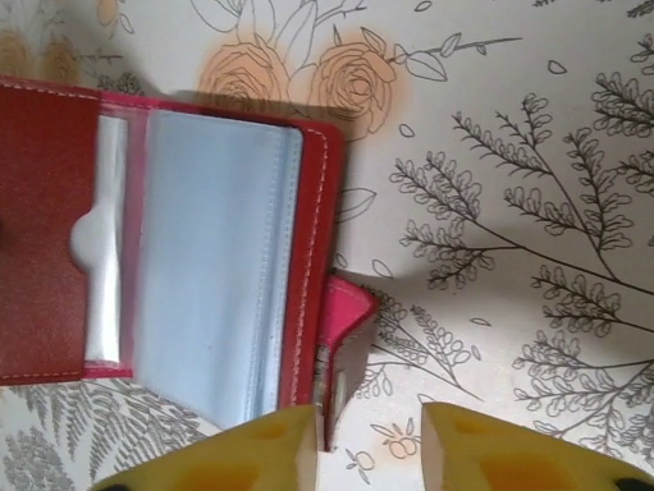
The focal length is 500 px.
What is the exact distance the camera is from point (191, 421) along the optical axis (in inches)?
7.52

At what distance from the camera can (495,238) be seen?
115 millimetres

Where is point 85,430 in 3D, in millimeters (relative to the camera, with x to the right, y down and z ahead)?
(-111, 85, 239)

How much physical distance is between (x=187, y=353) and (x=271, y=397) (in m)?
0.036

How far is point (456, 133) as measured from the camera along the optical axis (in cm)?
11.7

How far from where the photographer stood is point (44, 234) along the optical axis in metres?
0.169

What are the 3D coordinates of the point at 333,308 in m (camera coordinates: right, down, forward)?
(0.002, 0.018, 0.141)

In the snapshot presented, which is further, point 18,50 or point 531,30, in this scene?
point 18,50

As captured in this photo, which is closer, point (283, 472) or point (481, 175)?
point (283, 472)

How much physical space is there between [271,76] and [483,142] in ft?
0.223

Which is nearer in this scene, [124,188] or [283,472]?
[283,472]

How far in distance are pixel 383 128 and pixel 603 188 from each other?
55 mm

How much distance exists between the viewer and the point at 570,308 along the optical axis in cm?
10.7

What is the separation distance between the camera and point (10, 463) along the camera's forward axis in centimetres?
29.2

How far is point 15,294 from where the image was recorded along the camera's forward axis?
0.170 metres

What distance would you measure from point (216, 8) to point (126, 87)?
54 millimetres

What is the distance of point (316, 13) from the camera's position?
0.136m

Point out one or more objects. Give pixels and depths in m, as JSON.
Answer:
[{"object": "greyish pocket", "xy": [213, 276], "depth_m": 0.157}]
